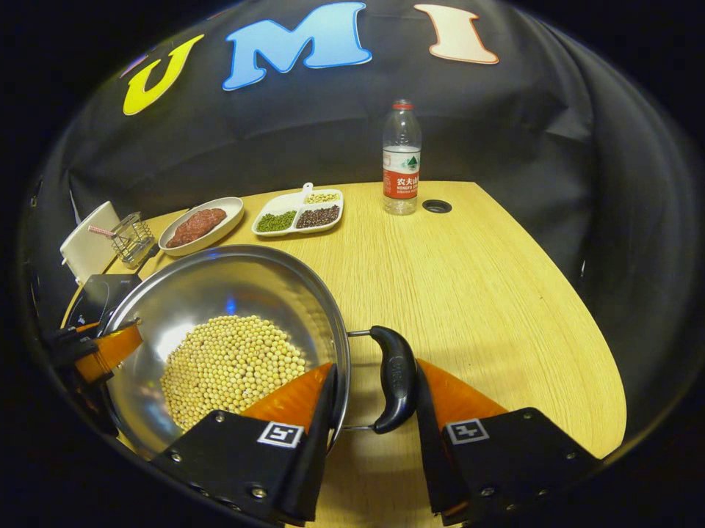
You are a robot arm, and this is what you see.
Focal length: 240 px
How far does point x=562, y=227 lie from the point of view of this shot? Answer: approx. 44.2 centimetres
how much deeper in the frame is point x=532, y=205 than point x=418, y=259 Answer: approx. 16.5 centimetres
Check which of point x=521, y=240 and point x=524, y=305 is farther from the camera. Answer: point x=521, y=240
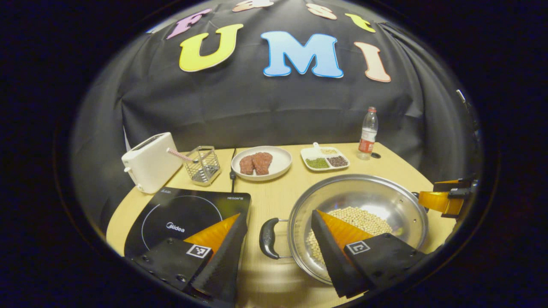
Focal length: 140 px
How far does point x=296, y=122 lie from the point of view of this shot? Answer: approx. 62.0 centimetres
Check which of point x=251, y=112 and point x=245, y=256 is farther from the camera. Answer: point x=251, y=112
